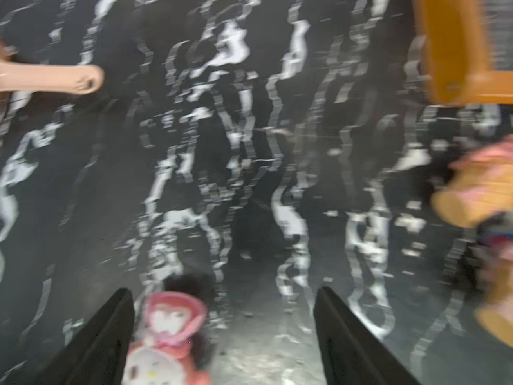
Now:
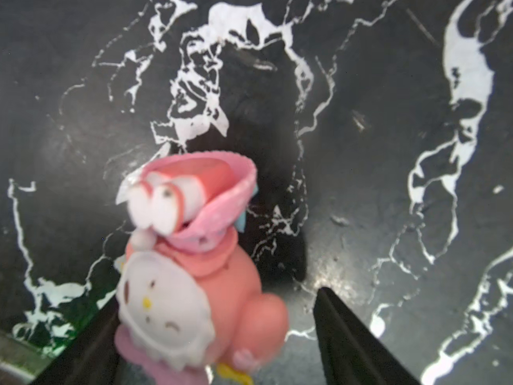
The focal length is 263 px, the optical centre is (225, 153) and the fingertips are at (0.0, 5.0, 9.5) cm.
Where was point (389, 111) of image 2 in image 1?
[258, 247]
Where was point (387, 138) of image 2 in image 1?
[261, 261]
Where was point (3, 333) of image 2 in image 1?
out of view
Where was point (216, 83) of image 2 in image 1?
[174, 247]
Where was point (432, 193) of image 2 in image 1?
[295, 288]
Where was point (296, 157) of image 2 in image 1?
[215, 280]
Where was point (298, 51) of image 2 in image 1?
[210, 225]
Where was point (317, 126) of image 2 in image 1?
[228, 261]
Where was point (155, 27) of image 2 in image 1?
[141, 226]
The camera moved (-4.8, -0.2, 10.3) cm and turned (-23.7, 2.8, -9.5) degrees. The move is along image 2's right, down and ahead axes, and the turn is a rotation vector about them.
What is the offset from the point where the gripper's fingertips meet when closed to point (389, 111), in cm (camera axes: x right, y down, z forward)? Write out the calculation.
In image 1: (258, 247)
Lens distortion: small
With the camera's turn undone = (258, 247) rotated by (23.7, -2.8, 9.5) degrees = (237, 138)
Parallax in x = 237 - 389 = -152 px
Pixels from centre = 237 - 225 = 12 px
Depth = (focal length × move right - pixels from centre × move ahead) / parallax = (263 × (-4.8) - 12 × 10.3) / (-152) = (-1262.4 - 123.6) / (-152) = -1386 / (-152) = 9.1 cm
Right of the camera = (x - centre x) × depth / focal length = (389 - 225) × 9.1 / 263 = 5.7 cm
Down from the camera = (y - centre y) × depth / focal length = (111 - 153) × 9.1 / 263 = -1.5 cm
Offset = (right, down, depth) - fingertips = (5.7, -1.5, 9.1) - (0.0, 5.0, 9.5) = (5.7, -6.5, -0.4) cm
Between the fingers? no
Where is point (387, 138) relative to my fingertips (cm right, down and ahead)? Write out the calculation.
In image 1: (261, 261)
Lens distortion: small
With the camera's turn undone = (261, 261) rotated by (23.7, -2.8, 9.5) degrees = (237, 150)
Parallax in x = 237 - 387 = -150 px
Pixels from centre = 237 - 225 = 12 px
Depth = (focal length × move right - pixels from centre × move ahead) / parallax = (263 × (-4.8) - 12 × 10.3) / (-150) = (-1262.4 - 123.6) / (-150) = -1386 / (-150) = 9.2 cm
Right of the camera = (x - centre x) × depth / focal length = (387 - 225) × 9.2 / 263 = 5.7 cm
Down from the camera = (y - centre y) × depth / focal length = (138 - 153) × 9.2 / 263 = -0.5 cm
Offset = (right, down, depth) - fingertips = (5.7, -0.5, 9.2) - (0.0, 5.0, 9.5) = (5.7, -5.5, -0.3) cm
Between the fingers? no
